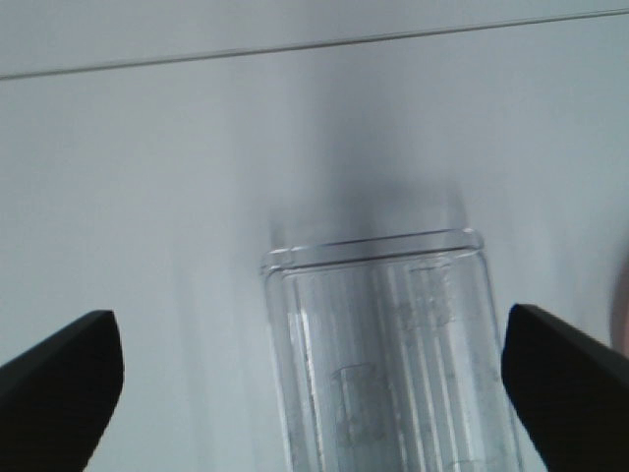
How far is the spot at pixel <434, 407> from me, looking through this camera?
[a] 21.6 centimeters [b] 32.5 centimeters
b
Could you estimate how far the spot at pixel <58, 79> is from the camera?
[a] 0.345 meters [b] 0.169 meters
a
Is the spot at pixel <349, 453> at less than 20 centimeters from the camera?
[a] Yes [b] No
b
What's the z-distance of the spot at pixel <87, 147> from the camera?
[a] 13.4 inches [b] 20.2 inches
a
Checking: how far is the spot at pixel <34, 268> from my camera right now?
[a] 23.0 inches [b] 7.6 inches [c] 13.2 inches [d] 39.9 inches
c
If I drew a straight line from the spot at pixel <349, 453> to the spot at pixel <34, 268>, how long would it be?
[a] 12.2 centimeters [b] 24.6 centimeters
b
